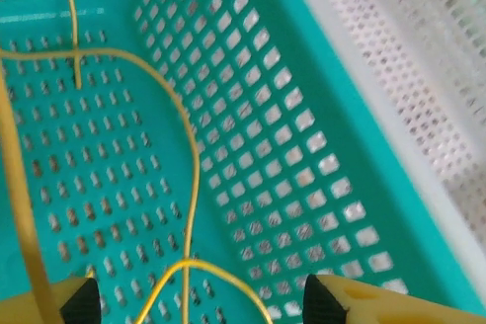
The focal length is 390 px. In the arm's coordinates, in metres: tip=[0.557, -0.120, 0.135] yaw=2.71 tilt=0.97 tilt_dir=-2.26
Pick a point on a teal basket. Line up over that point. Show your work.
Teal basket: at (306, 191)
Where the gripper would land: (124, 322)
Error right in the picture ~ 0.063 m
Error up in the picture ~ 0.049 m
Picture right, in the arm's axes = (cos(yaw), sin(yaw)) = (cos(2.71), sin(2.71)) = (-0.908, 0.418)
Picture up, in the arm's axes = (-sin(yaw), cos(yaw)) = (-0.418, -0.908)
Move = error right * picture right + error up * picture up = 0.063 * (-0.908, 0.418) + 0.049 * (-0.418, -0.908) = (-0.078, -0.018) m
Goal = tip + move = (0.557, -0.120) + (-0.078, -0.018) = (0.479, -0.138) m
Distance to move = sqrt((-0.078)**2 + (-0.018)**2) = 0.080 m
Already lined up (within 0.02 m)? 0.080 >= 0.02, so no
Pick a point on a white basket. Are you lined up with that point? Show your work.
White basket: at (412, 6)
Where the gripper would land: (124, 322)
Error right in the picture ~ 0.244 m
Error up in the picture ~ 0.270 m
Picture right, in the arm's axes = (cos(yaw), sin(yaw)) = (cos(2.71), sin(2.71)) = (-0.908, 0.418)
Picture up, in the arm's axes = (-sin(yaw), cos(yaw)) = (-0.418, -0.908)
Move = error right * picture right + error up * picture up = 0.244 * (-0.908, 0.418) + 0.270 * (-0.418, -0.908) = (-0.334, -0.143) m
Goal = tip + move = (0.557, -0.120) + (-0.334, -0.143) = (0.223, -0.263) m
Distance to move = sqrt((-0.334)**2 + (-0.143)**2) = 0.363 m
Lined up (within 0.02 m)? 0.363 >= 0.02, so no
